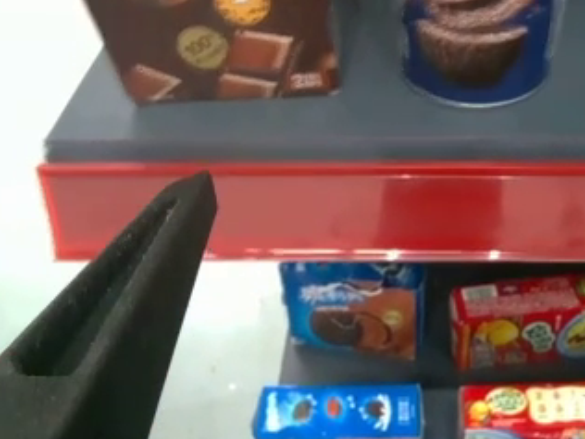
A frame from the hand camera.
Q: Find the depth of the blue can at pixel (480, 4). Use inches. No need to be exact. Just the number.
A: 8
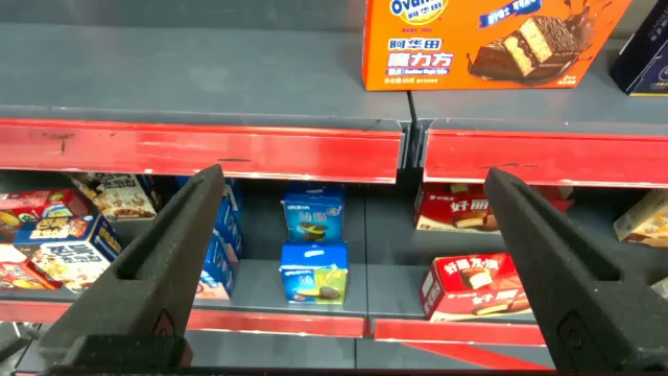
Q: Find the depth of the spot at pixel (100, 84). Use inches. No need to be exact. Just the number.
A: 11
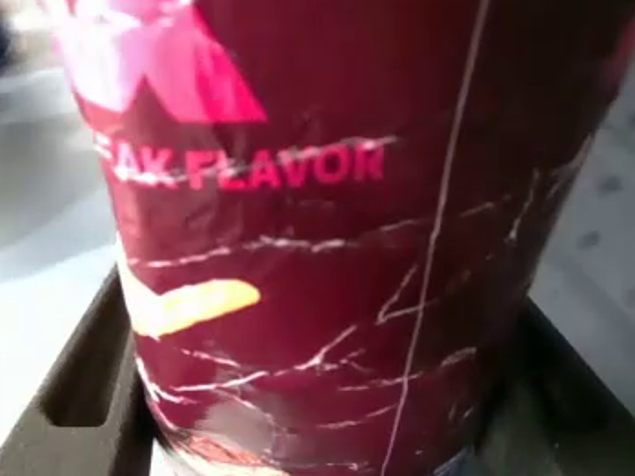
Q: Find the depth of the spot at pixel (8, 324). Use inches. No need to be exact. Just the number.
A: 9
